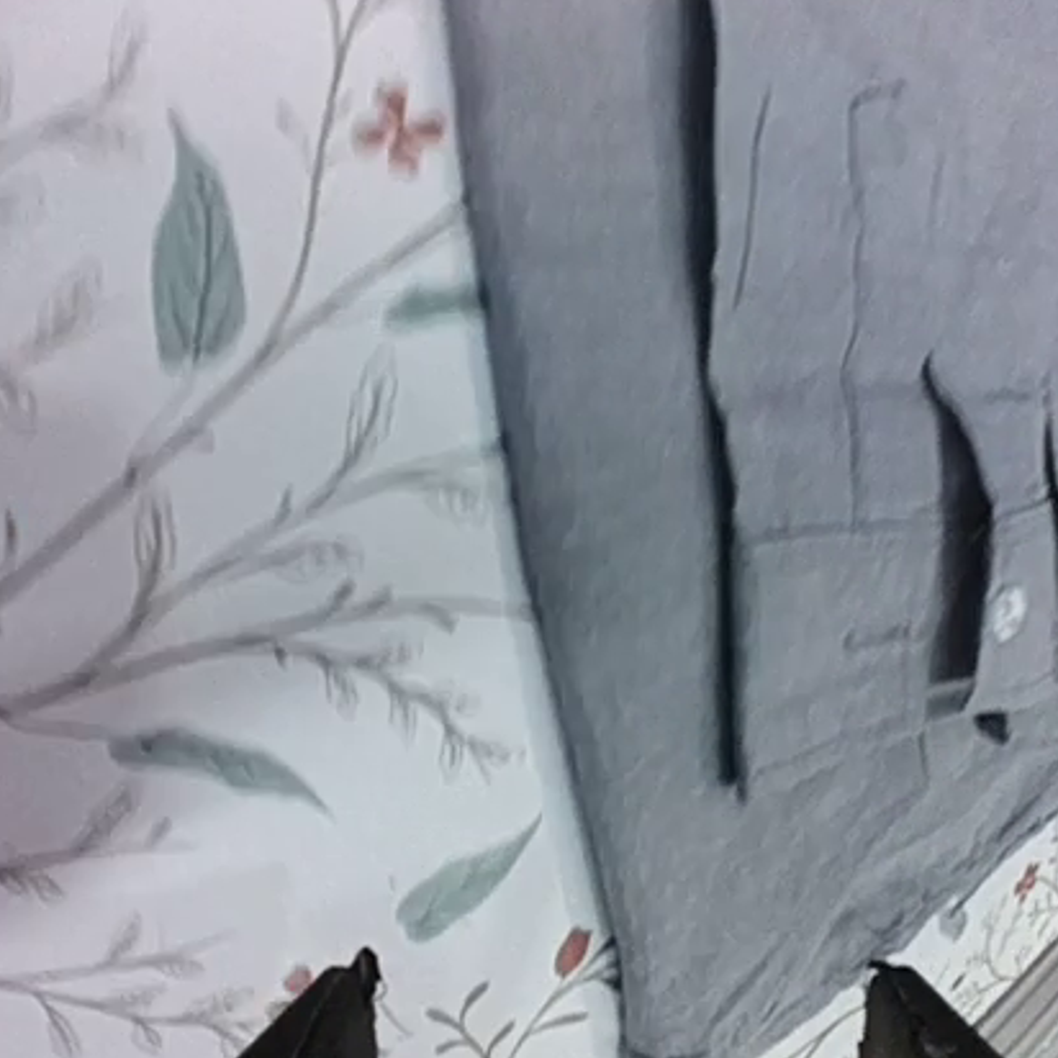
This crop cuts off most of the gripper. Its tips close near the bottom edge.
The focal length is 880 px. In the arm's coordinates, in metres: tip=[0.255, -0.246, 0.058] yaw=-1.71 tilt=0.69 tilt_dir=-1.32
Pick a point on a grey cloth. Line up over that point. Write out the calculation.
Grey cloth: pixel (866, 630)
Spot straight below the gripper: (413, 829)
Offset right in the picture: about 0.103 m
Offset up in the picture: about 0.019 m
Picture right, in the arm's axes = (cos(yaw), sin(yaw)) = (cos(-1.71), sin(-1.71)) = (-0.139, -0.990)
Picture up, in the arm's axes = (-sin(yaw), cos(yaw)) = (0.990, -0.139)
Move = offset right * picture right + offset up * picture up = 0.103 * (-0.139, -0.990) + 0.019 * (0.990, -0.139) = (0.004, -0.105) m
New position = tip + move = (0.255, -0.246) + (0.004, -0.105) = (0.259, -0.351) m
Length of the move = sqrt(0.004^2 + (-0.105)^2) = 0.105 m
Lined up before moving (within 0.02 m)? 0.105 >= 0.02, so no
